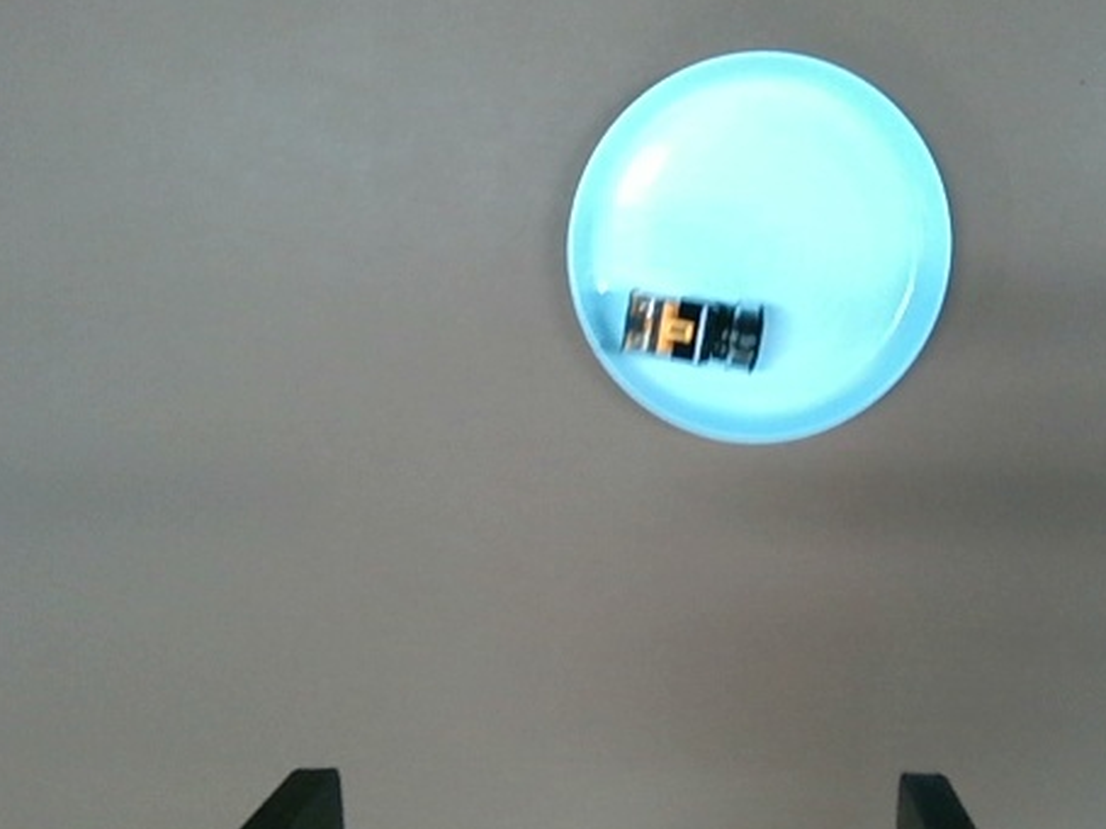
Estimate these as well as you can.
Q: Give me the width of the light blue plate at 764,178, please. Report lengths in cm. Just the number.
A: 18.5
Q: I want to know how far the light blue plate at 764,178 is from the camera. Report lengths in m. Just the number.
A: 0.459
